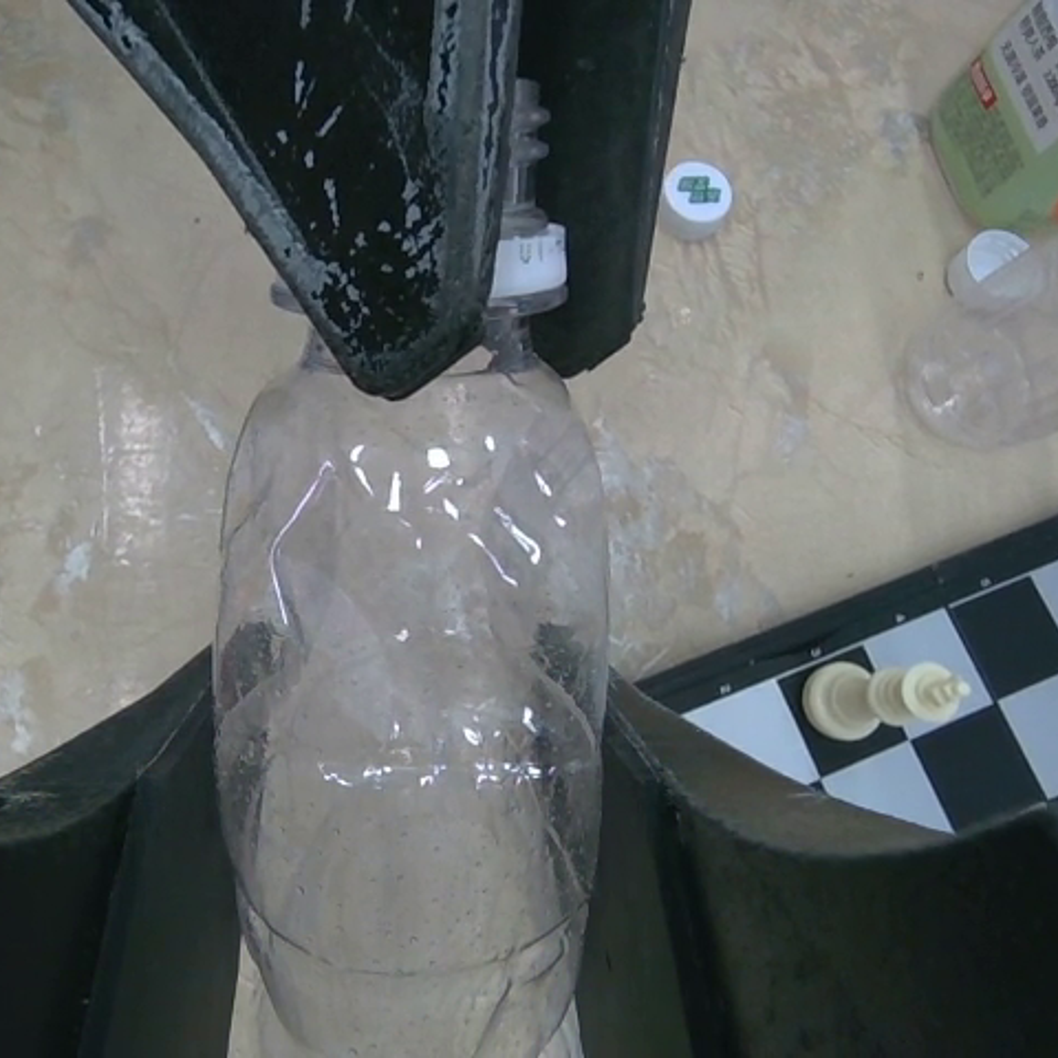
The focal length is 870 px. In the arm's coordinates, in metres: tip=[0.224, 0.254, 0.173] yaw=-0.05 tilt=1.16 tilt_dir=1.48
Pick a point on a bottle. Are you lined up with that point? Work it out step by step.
Bottle: pixel (411, 638)
Going straight down, the gripper lands at: (403, 646)
Offset right in the picture ≈ -0.005 m
Offset up in the picture ≈ -0.009 m
Picture right, in the arm's axes = (cos(yaw), sin(yaw)) = (cos(-0.05), sin(-0.05)) = (0.999, -0.050)
Picture up, in the arm's axes = (-sin(yaw), cos(yaw)) = (0.050, 0.999)
Move = offset right · picture right + offset up · picture up = -0.005 · (0.999, -0.050) + (-0.009) · (0.050, 0.999) = (-0.005, -0.009) m
Target = tip + move = (0.224, 0.254) + (-0.005, -0.009) = (0.219, 0.245) m
Distance to move = √((-0.005)² + (-0.009)²) = 0.010 m
Lined up (within 0.02 m)? 0.010 < 0.02, so yes
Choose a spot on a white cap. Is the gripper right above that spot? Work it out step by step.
White cap: pixel (695, 203)
Going straight down, the gripper lands at: (403, 646)
Offset right in the picture ≈ 0.130 m
Offset up in the picture ≈ 0.205 m
Picture right, in the arm's axes = (cos(yaw), sin(yaw)) = (cos(-0.05), sin(-0.05)) = (0.999, -0.050)
Picture up, in the arm's axes = (-sin(yaw), cos(yaw)) = (0.050, 0.999)
Move = offset right · picture right + offset up · picture up = 0.130 · (0.999, -0.050) + 0.205 · (0.050, 0.999) = (0.140, 0.198) m
Target = tip + move = (0.224, 0.254) + (0.140, 0.198) = (0.364, 0.452) m
Distance to move = √(0.140² + 0.198²) = 0.242 m
Lined up (within 0.02 m)? 0.242 ≥ 0.02, so no
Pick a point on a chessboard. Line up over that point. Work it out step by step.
Chessboard: pixel (1003, 611)
Going straight down, the gripper lands at: (403, 646)
Offset right in the picture ≈ 0.226 m
Offset up in the picture ≈ 0.036 m
Picture right, in the arm's axes = (cos(yaw), sin(yaw)) = (cos(-0.05), sin(-0.05)) = (0.999, -0.050)
Picture up, in the arm's axes = (-sin(yaw), cos(yaw)) = (0.050, 0.999)
Move = offset right · picture right + offset up · picture up = 0.226 · (0.999, -0.050) + 0.036 · (0.050, 0.999) = (0.228, 0.025) m
Target = tip + move = (0.224, 0.254) + (0.228, 0.025) = (0.452, 0.279) m
Distance to move = √(0.228² + 0.025²) = 0.229 m
Lined up before moving (within 0.02 m)? 0.229 ≥ 0.02, so no
